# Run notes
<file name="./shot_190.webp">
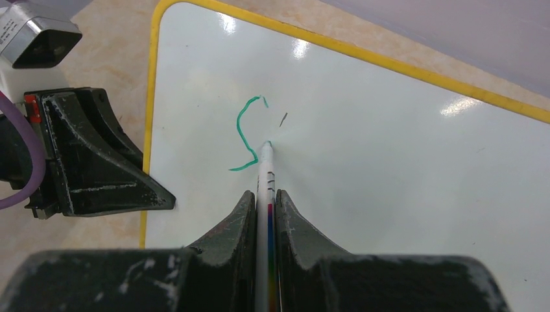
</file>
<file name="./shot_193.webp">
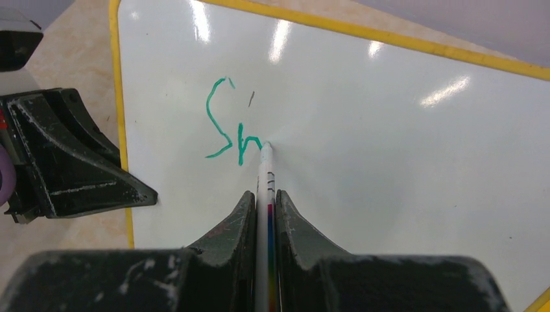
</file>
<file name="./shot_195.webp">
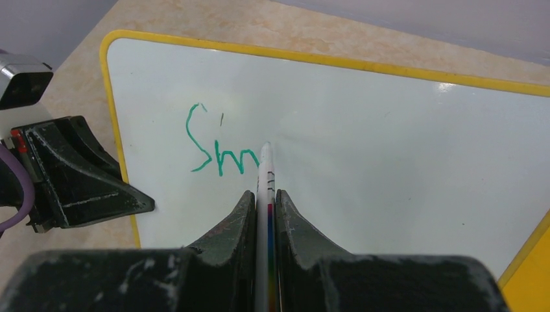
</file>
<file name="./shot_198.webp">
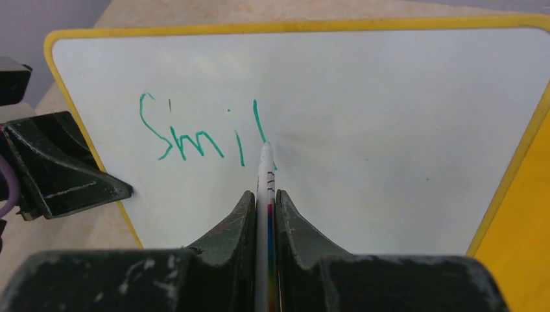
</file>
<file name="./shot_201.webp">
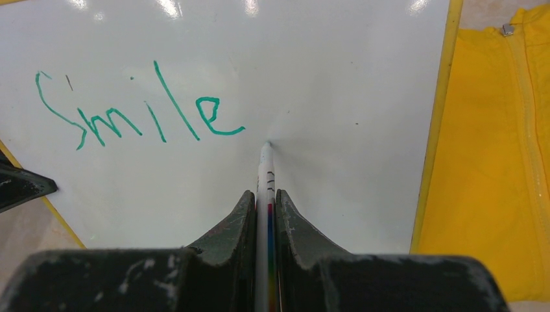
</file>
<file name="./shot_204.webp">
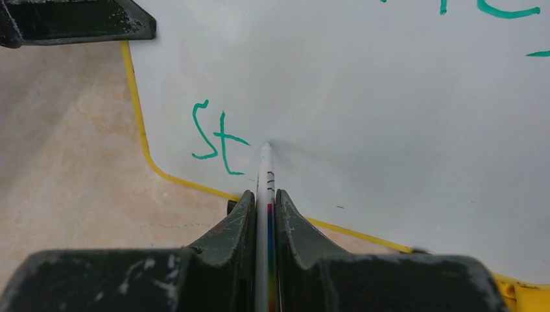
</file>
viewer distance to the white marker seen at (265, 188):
5.6 in
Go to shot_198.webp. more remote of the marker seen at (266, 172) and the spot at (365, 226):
The spot at (365, 226)
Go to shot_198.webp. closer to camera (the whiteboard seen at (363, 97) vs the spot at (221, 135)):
The whiteboard seen at (363, 97)
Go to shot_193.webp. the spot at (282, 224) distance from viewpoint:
3.8 in
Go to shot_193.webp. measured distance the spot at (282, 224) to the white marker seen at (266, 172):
2.9 in
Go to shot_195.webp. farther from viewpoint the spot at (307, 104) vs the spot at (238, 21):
The spot at (238, 21)
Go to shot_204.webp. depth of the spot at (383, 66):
6.2 in
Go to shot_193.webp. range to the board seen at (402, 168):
7.7 in
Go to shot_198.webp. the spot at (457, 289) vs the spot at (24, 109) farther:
The spot at (24, 109)
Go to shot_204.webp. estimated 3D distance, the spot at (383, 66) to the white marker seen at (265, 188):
3.8 in
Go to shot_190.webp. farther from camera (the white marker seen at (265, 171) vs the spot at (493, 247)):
The spot at (493, 247)
